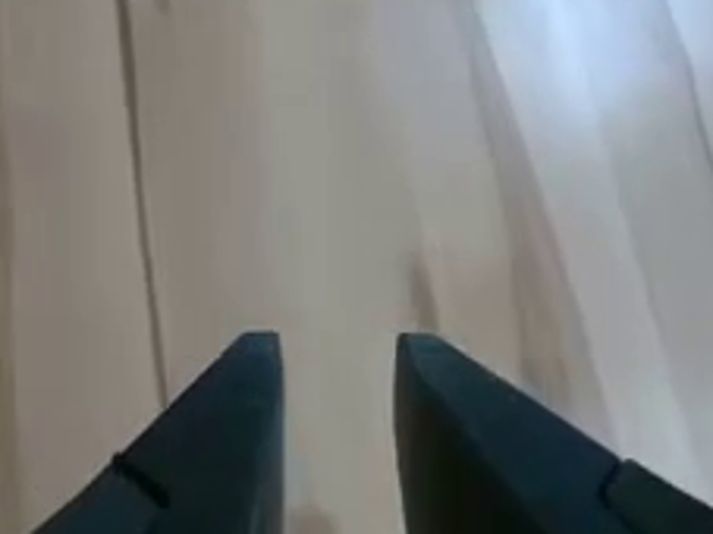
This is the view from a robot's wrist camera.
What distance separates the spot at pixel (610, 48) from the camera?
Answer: approximately 37.8 cm
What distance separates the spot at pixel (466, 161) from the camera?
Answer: approximately 31.9 cm
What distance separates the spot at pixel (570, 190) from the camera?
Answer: approximately 34.0 cm
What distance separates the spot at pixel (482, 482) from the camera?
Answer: approximately 7.7 cm
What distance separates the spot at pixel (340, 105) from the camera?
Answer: approximately 29.8 cm
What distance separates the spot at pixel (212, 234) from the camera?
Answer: approximately 26.0 cm
